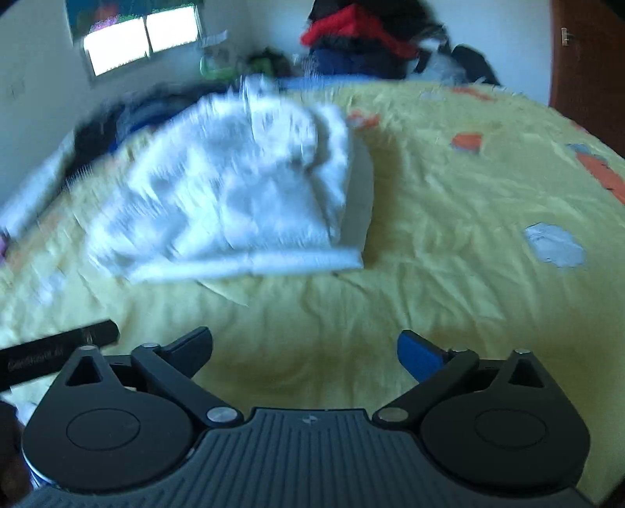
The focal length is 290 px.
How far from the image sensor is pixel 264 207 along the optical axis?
7.83 inches

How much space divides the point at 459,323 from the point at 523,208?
0.568ft

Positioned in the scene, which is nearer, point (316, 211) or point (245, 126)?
point (316, 211)

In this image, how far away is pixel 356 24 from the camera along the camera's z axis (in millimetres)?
1155

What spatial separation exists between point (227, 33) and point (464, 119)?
2.675 metres

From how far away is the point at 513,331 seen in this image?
6.28 inches

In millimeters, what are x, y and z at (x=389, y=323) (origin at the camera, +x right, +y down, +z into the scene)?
(53, 41, 186)

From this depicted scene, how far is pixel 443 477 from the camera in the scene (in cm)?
3.7

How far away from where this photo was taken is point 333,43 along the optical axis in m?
1.291

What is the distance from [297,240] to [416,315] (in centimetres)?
9.6

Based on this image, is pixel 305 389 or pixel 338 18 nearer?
pixel 305 389

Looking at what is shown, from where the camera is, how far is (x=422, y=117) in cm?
46.1

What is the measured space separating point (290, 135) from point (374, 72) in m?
1.408

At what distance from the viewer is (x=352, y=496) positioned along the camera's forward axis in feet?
0.116

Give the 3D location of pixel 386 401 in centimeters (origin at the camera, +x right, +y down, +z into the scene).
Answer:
(4.4, 8.0, 15.0)

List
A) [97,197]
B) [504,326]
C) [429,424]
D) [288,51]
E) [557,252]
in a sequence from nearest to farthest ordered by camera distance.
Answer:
[429,424] < [504,326] < [557,252] < [97,197] < [288,51]

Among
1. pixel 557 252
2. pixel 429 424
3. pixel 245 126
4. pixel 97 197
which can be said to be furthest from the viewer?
pixel 97 197

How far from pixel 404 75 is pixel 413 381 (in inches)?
68.80

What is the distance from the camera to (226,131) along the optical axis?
28.7 centimetres

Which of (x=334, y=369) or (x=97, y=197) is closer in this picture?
(x=334, y=369)

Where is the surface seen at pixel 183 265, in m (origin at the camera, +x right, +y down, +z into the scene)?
(-0.104, 0.003, 0.229)

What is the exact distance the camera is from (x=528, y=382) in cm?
6.5

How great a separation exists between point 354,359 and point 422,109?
1.735 ft
